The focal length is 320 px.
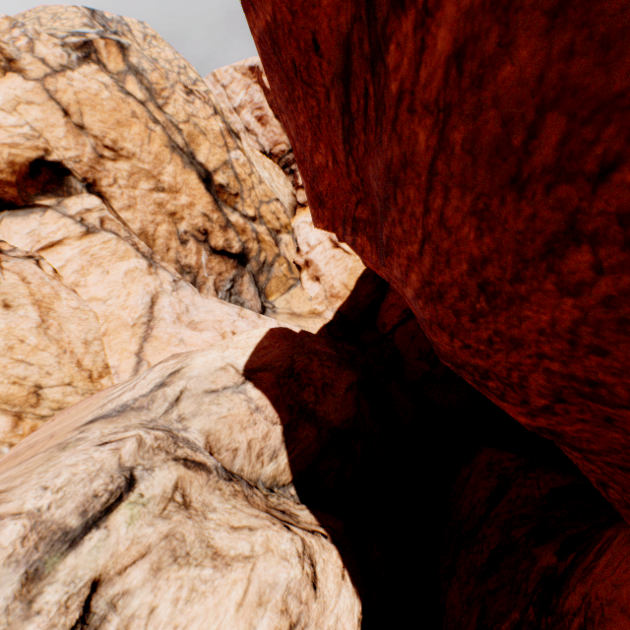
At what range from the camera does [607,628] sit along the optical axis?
4379 millimetres

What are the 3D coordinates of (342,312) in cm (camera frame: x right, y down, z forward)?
(194, -18, 2253)

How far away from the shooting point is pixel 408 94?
5.97 ft

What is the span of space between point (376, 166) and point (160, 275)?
1292cm

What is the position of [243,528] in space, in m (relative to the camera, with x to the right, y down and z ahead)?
(-1.12, 3.34, 4.94)

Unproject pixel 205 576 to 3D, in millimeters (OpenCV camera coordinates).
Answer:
(-1515, 3607, 4348)

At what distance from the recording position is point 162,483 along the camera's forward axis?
4.94 metres

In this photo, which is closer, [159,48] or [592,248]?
[592,248]

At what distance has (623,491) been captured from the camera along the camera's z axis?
12.2ft

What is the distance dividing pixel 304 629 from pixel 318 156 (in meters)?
6.44

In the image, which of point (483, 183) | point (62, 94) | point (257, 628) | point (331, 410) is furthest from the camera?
point (62, 94)

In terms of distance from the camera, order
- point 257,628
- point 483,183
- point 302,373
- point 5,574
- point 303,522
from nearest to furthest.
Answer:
point 483,183 → point 5,574 → point 257,628 → point 303,522 → point 302,373

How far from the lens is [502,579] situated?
6.47m

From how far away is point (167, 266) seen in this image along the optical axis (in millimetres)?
14086

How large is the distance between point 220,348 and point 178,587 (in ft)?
13.4

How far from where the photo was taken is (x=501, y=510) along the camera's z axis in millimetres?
7820

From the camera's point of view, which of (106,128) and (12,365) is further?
(106,128)

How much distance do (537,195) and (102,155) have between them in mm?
19068

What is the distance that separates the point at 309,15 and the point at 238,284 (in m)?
19.4

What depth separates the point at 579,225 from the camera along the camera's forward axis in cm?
130

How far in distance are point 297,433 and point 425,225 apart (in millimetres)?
6374

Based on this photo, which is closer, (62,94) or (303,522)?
(303,522)

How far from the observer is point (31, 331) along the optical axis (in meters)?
9.27
